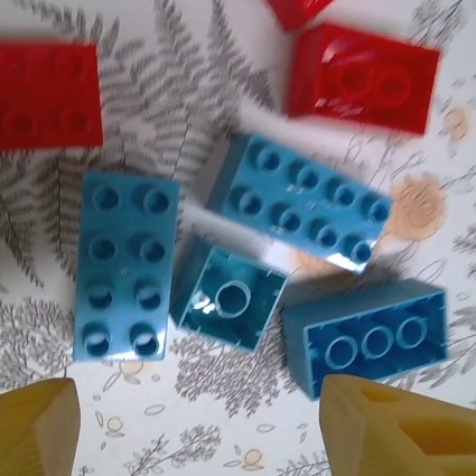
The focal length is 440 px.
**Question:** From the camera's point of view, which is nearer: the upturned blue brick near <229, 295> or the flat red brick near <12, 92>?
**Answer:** The nearer one is the flat red brick.

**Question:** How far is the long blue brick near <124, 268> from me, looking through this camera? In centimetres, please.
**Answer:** Looks like 14.4 centimetres.

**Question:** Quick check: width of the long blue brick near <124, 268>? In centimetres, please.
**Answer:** Roughly 3.1 centimetres.

